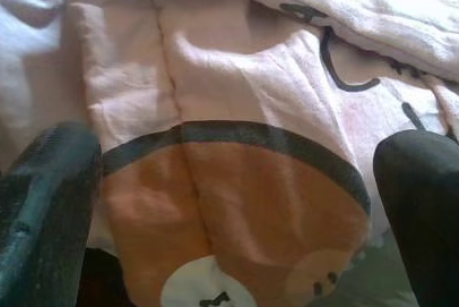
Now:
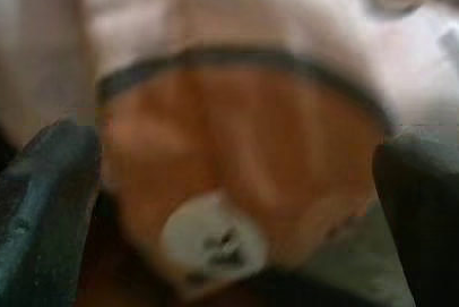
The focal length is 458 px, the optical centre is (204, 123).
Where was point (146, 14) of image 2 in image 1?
[142, 97]
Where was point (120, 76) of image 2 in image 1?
[119, 152]
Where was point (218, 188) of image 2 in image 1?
[210, 253]
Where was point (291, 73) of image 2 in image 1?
[270, 145]
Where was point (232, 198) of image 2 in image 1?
[224, 260]
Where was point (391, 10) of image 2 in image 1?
[354, 87]
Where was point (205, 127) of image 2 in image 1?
[197, 196]
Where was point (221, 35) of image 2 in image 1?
[208, 114]
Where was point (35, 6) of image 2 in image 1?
[44, 92]
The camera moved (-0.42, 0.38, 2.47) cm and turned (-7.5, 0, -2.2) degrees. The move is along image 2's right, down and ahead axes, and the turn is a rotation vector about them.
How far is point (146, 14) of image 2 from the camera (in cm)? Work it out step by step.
In image 1: (142, 97)
Lens distortion: small
With the camera's turn undone = (142, 97) rotated by (7.5, 0, 2.2) degrees = (143, 34)
Parallax in y = 34 - 14 = 20 px
Pixels from centre = 34 - 123 = -89 px
Depth = (focal length × move down - pixels from centre × move ahead) / parallax = (458 × 0.38 - (-89) × 2.47) / 20 = (174.04 - (-219.83)) / 20 = 393.87 / 20 = 19.7 cm
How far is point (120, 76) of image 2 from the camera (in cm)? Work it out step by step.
In image 1: (119, 152)
Lens distortion: small
With the camera's turn undone = (119, 152) rotated by (7.5, 0, 2.2) degrees = (119, 89)
Parallax in y = 89 - 76 = 13 px
Pixels from centre = 89 - 123 = -34 px
Depth = (focal length × move down - pixels from centre × move ahead) / parallax = (458 × 0.38 - (-34) × 2.47) / 13 = (174.04 - (-83.98)) / 13 = 258.02 / 13 = 19.8 cm
